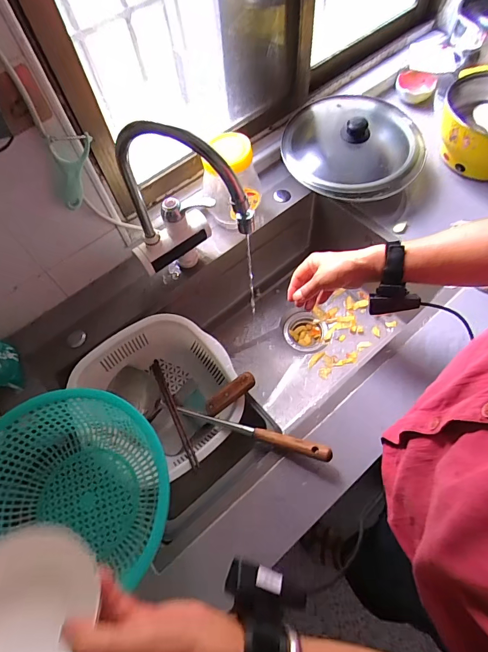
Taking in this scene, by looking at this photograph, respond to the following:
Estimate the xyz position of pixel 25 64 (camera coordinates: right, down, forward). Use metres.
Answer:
(-0.263, -0.314, 0.449)

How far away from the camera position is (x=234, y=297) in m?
0.826

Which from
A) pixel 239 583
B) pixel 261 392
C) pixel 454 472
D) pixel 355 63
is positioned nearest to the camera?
pixel 454 472

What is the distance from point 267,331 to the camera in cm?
88.0

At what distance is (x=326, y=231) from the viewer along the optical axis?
920 millimetres

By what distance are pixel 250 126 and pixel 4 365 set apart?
687 millimetres

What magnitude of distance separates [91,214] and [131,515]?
48.5cm

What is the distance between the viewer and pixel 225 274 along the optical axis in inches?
30.62

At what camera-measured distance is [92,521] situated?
1.765 ft

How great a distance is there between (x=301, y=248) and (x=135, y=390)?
527 millimetres

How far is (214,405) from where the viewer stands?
640 mm

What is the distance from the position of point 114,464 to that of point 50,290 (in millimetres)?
351

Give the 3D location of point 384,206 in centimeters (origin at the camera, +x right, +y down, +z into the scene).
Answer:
(29.1, -24.7, 77.4)

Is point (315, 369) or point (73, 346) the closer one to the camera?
point (73, 346)

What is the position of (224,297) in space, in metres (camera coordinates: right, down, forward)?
(-0.042, -0.061, 0.804)

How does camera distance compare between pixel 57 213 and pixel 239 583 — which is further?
pixel 57 213

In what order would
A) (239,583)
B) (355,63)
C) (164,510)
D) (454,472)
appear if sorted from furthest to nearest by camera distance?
(355,63), (164,510), (239,583), (454,472)

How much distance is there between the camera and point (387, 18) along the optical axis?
1100 mm

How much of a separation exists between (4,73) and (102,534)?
0.602m

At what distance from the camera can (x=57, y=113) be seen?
1.679 feet

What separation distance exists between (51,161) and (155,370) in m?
0.401

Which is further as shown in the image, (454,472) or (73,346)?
(73,346)

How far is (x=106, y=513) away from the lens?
54.2cm
